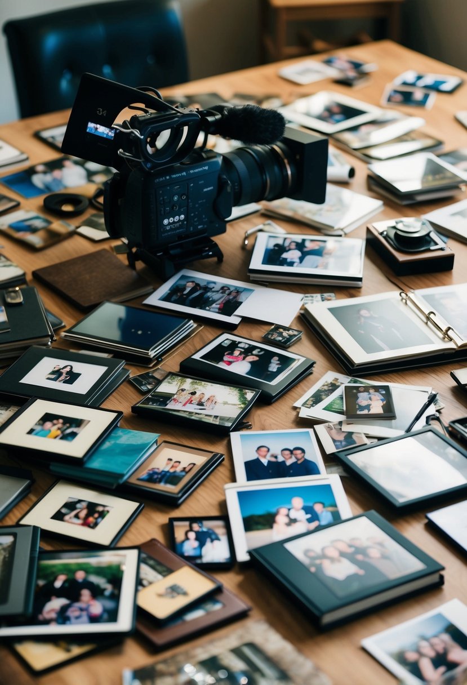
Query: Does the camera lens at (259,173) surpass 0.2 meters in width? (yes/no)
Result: no
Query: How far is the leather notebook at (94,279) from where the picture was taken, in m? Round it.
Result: The leather notebook at (94,279) sits about 1.5 meters away.
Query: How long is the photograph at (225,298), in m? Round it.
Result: Around 0.2 meters long.
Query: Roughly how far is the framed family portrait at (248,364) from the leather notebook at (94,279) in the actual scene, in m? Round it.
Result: Just about 0.3 meters.
